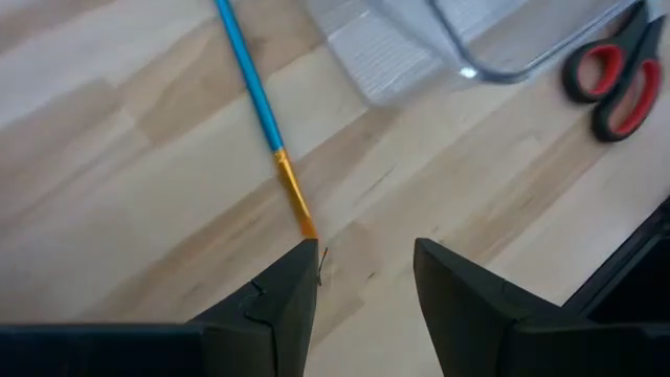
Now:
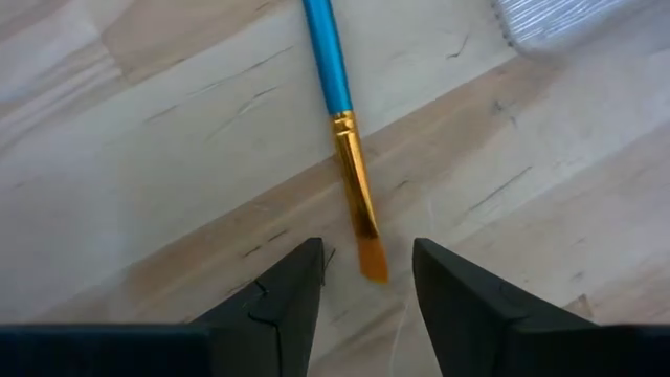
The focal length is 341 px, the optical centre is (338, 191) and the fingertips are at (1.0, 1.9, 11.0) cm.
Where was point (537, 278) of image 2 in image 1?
[411, 231]
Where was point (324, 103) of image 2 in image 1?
[268, 145]
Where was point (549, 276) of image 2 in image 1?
[418, 230]
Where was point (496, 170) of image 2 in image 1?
[374, 170]
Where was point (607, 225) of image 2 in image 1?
[446, 195]
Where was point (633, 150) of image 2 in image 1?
[449, 150]
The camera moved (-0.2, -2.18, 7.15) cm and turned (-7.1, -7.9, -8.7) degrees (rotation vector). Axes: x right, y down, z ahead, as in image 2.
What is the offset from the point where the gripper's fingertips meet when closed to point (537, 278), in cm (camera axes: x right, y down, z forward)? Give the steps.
In image 1: (411, 231)
Lens distortion: small
Without the rotation = (411, 231) rotated by (7.1, 7.9, 8.7) degrees = (457, 204)
Parallax in x = 457 − 537 = -80 px
Pixels from centre = 457 − 338 = 119 px
Depth = (focal length × move right − pixels from centre × move ahead) ÷ parallax = (341 × (-0.2) − 119 × 7.15) ÷ (-80) = (-68.2 − 850.85) ÷ (-80) = -919.05 ÷ (-80) = 11.5 cm
Right of the camera = (x − centre x) × depth ÷ focal length = (537 − 338) × 11.5 ÷ 341 = 6.7 cm
Down from the camera = (y − centre y) × depth ÷ focal length = (278 − 191) × 11.5 ÷ 341 = 2.9 cm
Offset = (right, down, depth) − fingertips = (6.7, 2.9, 11.5) − (1.0, 1.9, 11.0) = (5.7, 1.0, 0.5) cm
Between the fingers? no
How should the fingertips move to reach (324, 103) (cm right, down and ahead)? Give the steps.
In image 1: (268, 145)
Lens distortion: small
Without the rotation = (268, 145) rotated by (7.1, 7.9, 8.7) degrees = (326, 96)
Parallax in y = 96 − 103 = -7 px, too small to triangulate
Estimated depth ≈ 9.6 cm
Right of the camera = (x − centre x) × depth ÷ focal length = (324 − 338) × 9.6 ÷ 341 = -0.4 cm
Down from the camera = (y − centre y) × depth ÷ focal length = (103 − 191) × 9.6 ÷ 341 = -2.5 cm
Offset = (right, down, depth) − fingertips = (-0.4, -2.5, 9.6) − (1.0, 1.9, 11.0) = (-1.4, -4.4, -1.4) cm
Between the fingers? no
